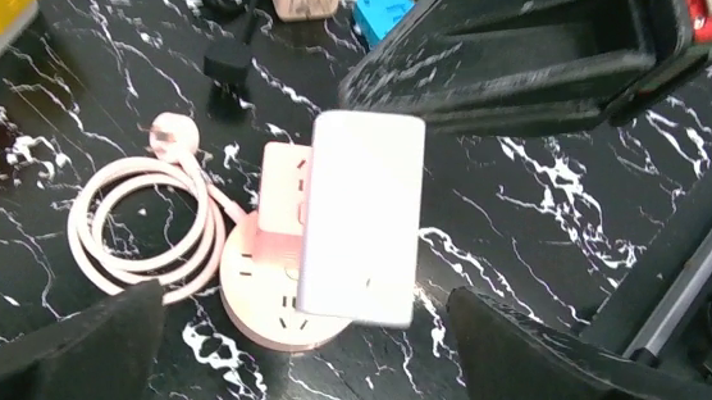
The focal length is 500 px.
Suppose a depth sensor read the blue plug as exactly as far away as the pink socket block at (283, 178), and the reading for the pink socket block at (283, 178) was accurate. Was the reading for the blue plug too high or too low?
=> Too low
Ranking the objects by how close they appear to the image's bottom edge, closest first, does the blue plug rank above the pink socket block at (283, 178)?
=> No
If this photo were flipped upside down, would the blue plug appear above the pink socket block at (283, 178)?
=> No
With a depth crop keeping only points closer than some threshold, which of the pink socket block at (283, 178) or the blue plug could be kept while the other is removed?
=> The pink socket block
